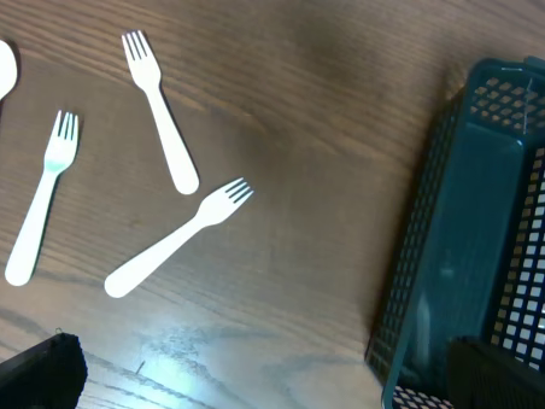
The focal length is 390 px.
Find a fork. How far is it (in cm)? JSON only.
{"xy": [218, 205], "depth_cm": 36.5}
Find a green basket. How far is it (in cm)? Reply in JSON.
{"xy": [490, 257], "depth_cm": 38.4}
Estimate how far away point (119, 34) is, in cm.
37.5
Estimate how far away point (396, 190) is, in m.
0.384
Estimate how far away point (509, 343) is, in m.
0.341
